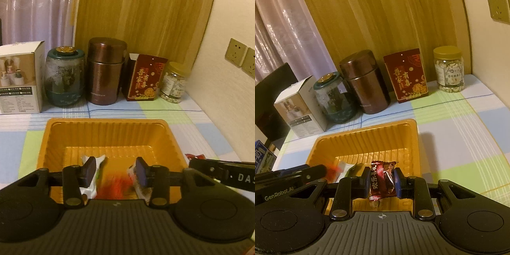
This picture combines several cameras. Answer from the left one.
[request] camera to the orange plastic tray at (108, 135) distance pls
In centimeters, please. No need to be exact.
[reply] 33 centimeters
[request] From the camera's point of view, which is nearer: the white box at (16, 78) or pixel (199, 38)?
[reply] the white box at (16, 78)
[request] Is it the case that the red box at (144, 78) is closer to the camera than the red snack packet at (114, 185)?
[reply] no
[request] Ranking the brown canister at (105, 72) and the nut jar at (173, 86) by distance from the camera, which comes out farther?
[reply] the nut jar
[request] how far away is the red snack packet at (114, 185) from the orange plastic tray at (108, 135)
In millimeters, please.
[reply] 117 millimeters
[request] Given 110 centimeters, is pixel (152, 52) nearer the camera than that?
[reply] yes
